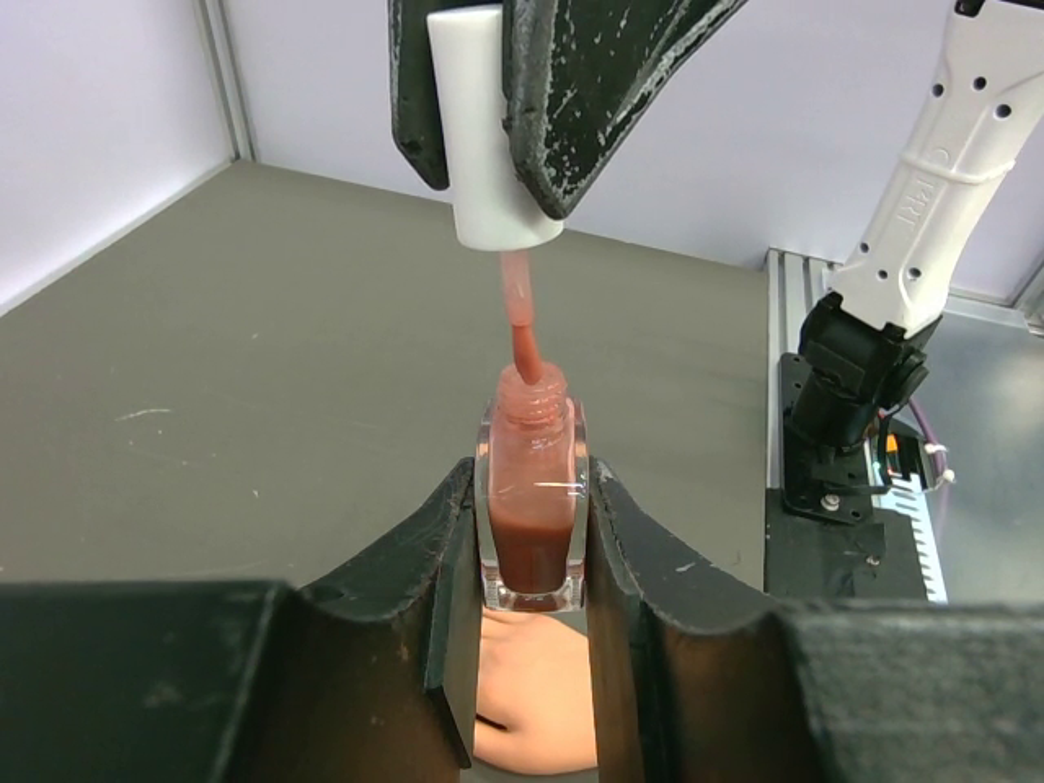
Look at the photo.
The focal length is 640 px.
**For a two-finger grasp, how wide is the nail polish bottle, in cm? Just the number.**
2.0

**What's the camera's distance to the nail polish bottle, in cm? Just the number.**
11.3

